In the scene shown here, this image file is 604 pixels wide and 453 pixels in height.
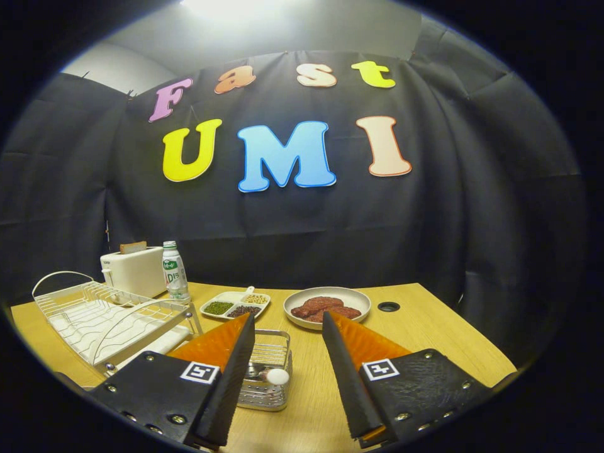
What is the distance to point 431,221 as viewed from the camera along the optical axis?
2.041 ft

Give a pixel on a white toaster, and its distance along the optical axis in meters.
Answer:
[133,271], 0.385 meters

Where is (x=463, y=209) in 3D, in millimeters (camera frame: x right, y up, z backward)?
(572, 77, -560)

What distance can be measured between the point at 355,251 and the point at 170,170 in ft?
2.65

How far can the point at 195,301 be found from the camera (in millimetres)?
476

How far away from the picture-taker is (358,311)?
39.5 centimetres

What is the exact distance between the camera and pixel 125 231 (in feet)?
2.25

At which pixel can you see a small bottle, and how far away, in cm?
(174,271), 43.3 cm

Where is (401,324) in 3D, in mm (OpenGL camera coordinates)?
(204, -222, -336)

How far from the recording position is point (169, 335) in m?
0.26

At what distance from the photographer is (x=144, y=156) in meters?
0.70

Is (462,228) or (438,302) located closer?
(438,302)

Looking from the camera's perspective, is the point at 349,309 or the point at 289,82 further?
the point at 289,82

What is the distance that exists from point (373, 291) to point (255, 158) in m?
0.63

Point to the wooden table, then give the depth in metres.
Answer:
[435,340], 0.245 metres

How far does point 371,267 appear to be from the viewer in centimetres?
64.7

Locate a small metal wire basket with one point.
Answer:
(267, 393)

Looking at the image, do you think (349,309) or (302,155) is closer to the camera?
(349,309)

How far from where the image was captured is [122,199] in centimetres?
69.0

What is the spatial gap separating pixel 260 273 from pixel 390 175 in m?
0.59

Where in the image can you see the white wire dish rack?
[102, 314]

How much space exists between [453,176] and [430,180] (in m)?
0.10
